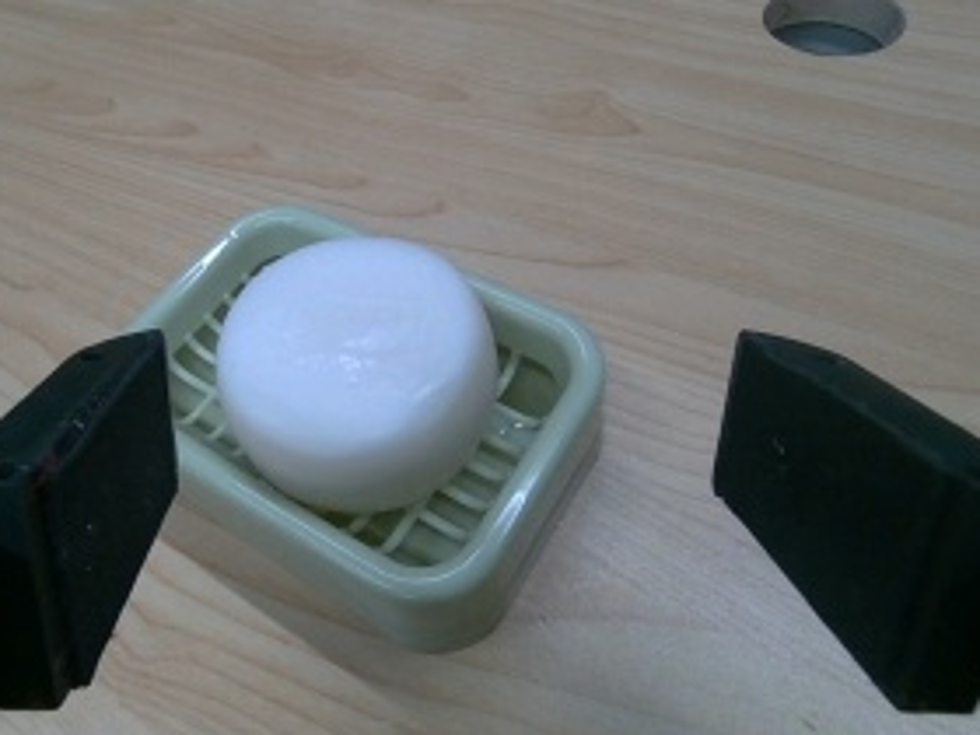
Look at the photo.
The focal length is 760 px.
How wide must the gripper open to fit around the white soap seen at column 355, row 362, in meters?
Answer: about 0.063 m
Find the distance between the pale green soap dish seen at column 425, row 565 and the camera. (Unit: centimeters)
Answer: about 17.3 cm
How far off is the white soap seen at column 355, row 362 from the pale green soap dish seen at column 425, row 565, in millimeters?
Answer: about 49 mm
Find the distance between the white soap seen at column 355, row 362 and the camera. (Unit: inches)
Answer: about 6.7 in
